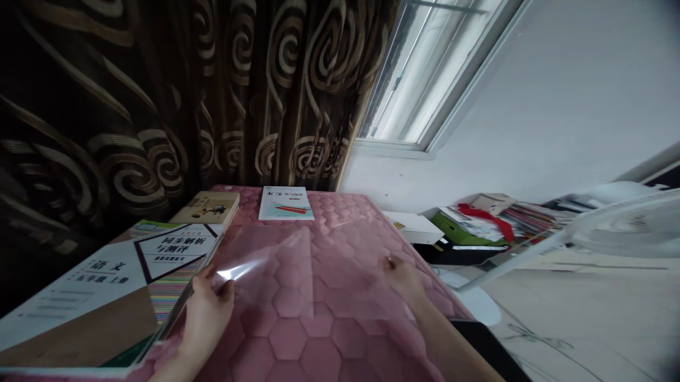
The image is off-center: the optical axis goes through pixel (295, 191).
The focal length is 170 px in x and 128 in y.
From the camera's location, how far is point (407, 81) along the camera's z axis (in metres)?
0.969

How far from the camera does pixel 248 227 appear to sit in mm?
575

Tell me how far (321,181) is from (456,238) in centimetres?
115.7

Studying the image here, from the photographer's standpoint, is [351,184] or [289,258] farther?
[351,184]

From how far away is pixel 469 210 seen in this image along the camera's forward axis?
117.0 centimetres

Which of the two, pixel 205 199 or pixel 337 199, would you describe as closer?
pixel 205 199

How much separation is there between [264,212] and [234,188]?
274 mm

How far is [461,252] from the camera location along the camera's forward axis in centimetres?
116.9

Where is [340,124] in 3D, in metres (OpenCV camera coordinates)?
(0.184, -0.362, 0.686)

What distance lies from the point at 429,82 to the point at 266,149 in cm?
106.5

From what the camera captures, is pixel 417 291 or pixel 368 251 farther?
pixel 368 251

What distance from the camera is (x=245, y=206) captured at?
0.704 meters

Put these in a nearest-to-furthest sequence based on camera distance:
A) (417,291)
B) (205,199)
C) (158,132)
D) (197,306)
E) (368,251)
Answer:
1. (197,306)
2. (417,291)
3. (158,132)
4. (368,251)
5. (205,199)

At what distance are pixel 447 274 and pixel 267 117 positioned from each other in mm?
1746

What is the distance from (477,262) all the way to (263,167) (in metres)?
1.717

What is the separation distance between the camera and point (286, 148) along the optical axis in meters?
0.786

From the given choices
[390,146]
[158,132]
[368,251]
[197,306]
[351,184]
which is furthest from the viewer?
[351,184]

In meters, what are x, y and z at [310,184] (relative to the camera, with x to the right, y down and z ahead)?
(0.077, -0.039, 0.867)

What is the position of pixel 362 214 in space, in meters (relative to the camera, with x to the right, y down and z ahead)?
(0.282, 0.131, 0.705)

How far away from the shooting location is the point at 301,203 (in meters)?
0.737

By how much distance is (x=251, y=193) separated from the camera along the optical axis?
797mm

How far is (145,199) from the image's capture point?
0.422m

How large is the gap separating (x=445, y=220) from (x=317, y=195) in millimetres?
1122
